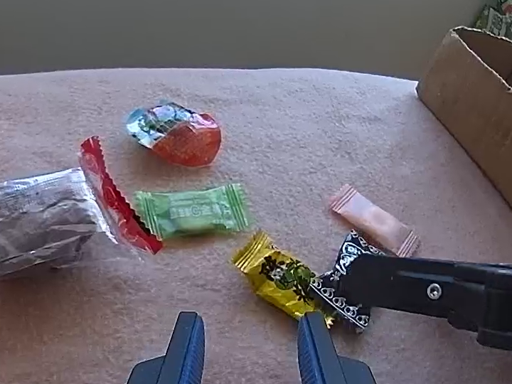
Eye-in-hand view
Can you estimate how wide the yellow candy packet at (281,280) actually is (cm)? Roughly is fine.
I'd put it at 2 cm.

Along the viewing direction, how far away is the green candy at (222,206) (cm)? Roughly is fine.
Estimated at 19 cm.

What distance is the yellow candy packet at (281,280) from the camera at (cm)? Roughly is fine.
Around 17 cm.

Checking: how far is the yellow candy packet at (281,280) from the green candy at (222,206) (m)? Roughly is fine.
It's about 0.04 m.

